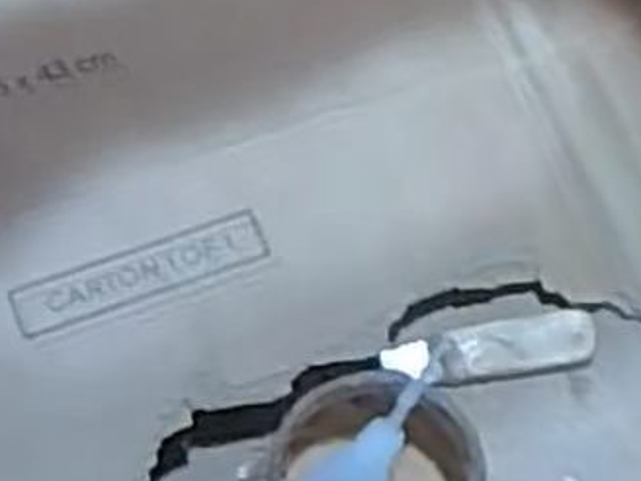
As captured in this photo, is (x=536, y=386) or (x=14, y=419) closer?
(x=14, y=419)

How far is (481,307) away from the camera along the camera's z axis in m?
0.596

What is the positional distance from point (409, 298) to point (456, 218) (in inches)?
1.67

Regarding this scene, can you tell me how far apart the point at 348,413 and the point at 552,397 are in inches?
3.49

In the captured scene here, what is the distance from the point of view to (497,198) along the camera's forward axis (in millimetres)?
599

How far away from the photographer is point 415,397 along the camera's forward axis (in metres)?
0.534

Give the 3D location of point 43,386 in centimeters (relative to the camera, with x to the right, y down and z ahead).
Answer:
(-11.0, 5.8, 53.7)

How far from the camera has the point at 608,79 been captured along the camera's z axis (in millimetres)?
626

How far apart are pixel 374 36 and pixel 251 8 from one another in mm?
57

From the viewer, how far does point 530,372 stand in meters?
0.588

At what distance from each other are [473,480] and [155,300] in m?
0.145

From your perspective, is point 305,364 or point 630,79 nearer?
point 305,364

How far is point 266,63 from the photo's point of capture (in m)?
0.604

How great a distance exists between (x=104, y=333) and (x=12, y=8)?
163 millimetres

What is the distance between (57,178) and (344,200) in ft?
0.404

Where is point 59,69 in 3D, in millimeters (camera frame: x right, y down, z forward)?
(-116, -76, 593)

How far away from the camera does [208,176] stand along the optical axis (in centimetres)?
57.8

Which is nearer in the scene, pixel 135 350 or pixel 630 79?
pixel 135 350

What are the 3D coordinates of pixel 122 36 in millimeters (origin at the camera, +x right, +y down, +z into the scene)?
(-89, -92, 602)

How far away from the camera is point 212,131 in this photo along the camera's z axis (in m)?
0.587

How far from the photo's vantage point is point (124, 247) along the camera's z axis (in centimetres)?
56.0
